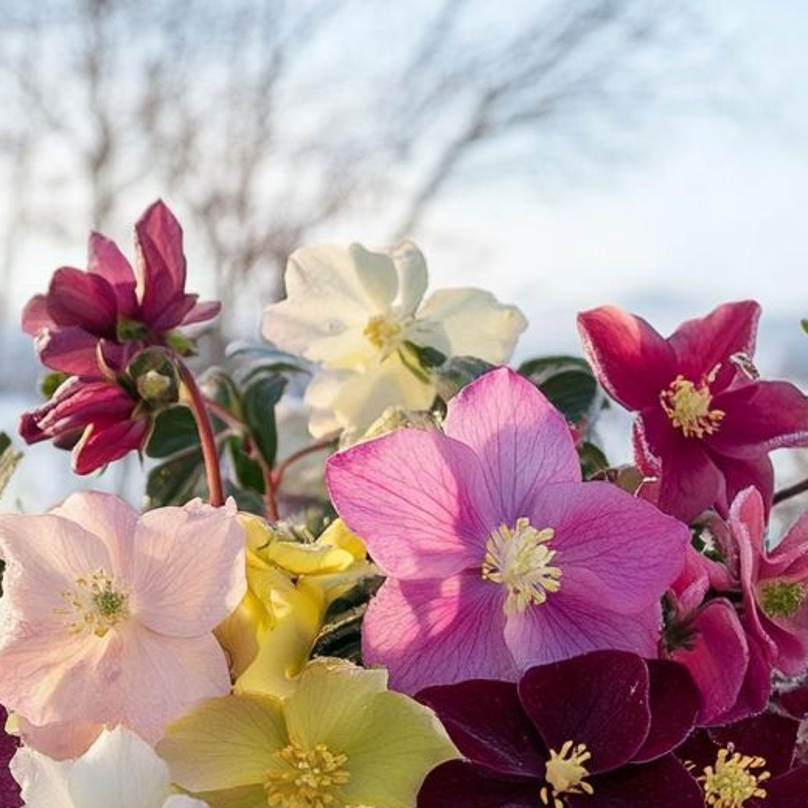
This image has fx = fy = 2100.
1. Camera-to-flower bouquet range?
435 mm
